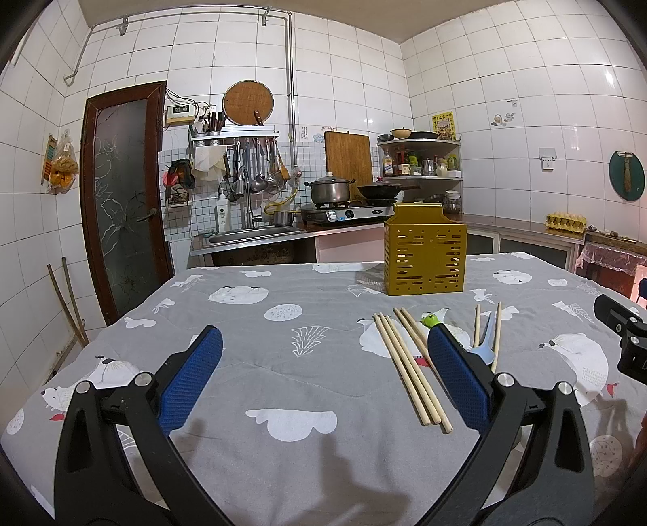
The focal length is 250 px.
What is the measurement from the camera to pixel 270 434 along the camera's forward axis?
0.546 feet

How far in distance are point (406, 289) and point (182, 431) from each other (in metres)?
0.408

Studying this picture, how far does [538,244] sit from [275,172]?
1691 mm

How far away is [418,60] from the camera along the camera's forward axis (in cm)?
186.0

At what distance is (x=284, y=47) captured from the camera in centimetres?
146.2

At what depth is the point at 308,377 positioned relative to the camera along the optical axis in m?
0.242

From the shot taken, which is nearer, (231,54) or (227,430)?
(227,430)

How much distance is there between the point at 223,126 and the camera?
1406 mm

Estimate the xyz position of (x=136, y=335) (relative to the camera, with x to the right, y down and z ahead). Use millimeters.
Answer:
(-285, 119, 290)

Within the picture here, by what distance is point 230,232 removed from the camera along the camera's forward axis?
1.480 m

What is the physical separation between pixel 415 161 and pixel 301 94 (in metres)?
1.114

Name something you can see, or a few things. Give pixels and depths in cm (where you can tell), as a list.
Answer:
- gold perforated utensil holder (425, 252): 42.1 cm
- pot (328, 193): 147.7 cm
- brown door (121, 202): 121.0 cm
- light blue spoon (483, 350)
- green-topped utensil (432, 320)
- sink (250, 236)

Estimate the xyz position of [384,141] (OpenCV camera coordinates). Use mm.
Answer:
(534, -1015, 1979)

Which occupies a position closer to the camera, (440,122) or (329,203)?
(329,203)

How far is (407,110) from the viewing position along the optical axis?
2149 millimetres

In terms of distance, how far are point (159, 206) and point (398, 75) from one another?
8.263ft

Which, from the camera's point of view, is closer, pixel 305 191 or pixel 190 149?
pixel 190 149

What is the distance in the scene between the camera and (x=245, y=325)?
354mm
